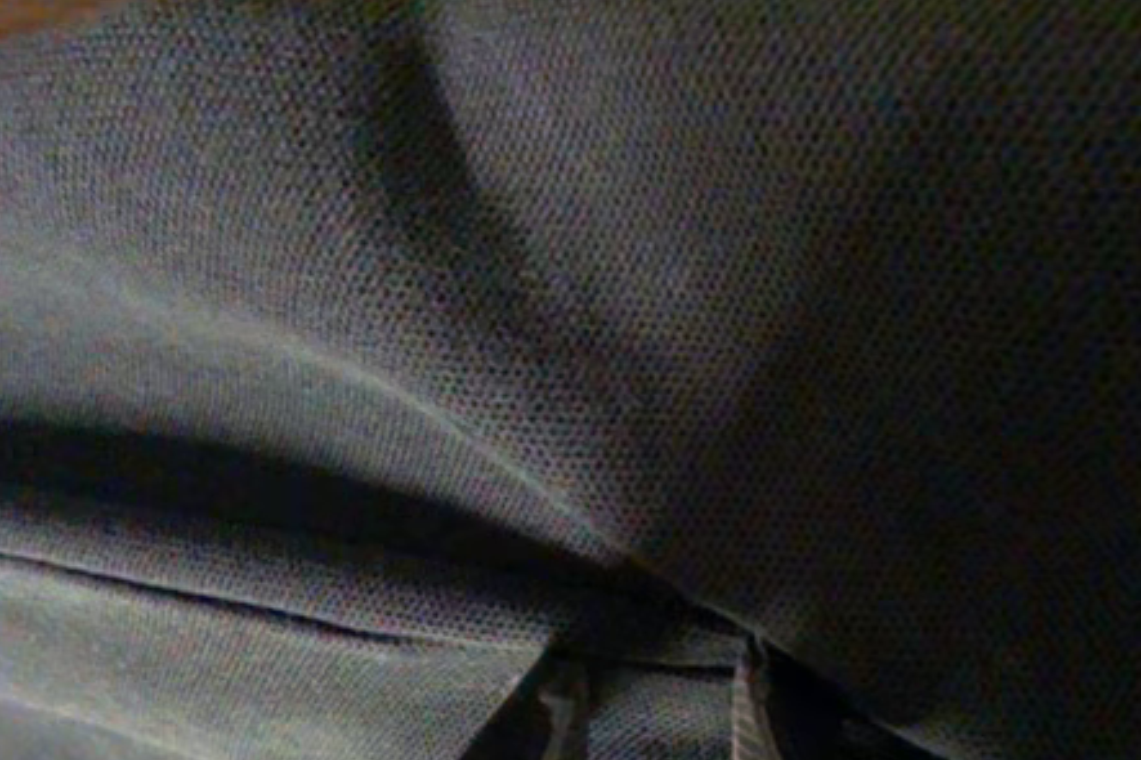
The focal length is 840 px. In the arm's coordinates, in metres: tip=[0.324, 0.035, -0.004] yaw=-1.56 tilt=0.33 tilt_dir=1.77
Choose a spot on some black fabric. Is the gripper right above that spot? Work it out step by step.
Black fabric: pixel (874, 302)
Going straight down, the gripper lands at: (662, 707)
Offset right in the image: about 0.018 m
Offset up in the image: about 0.051 m
Image right, in the arm's axes = (cos(yaw), sin(yaw)) = (cos(-1.56), sin(-1.56)) = (0.011, -1.000)
Image up, in the arm's axes = (-sin(yaw), cos(yaw)) = (1.000, 0.011)
Move = offset right * image right + offset up * image up = 0.018 * (0.011, -1.000) + 0.051 * (1.000, 0.011) = (0.051, -0.017) m
New position = tip + move = (0.324, 0.035) + (0.051, -0.017) = (0.375, 0.018) m
Distance to move = sqrt(0.051^2 + (-0.017)^2) = 0.054 m
Lined up (within 0.02 m)? 0.054 >= 0.02, so no
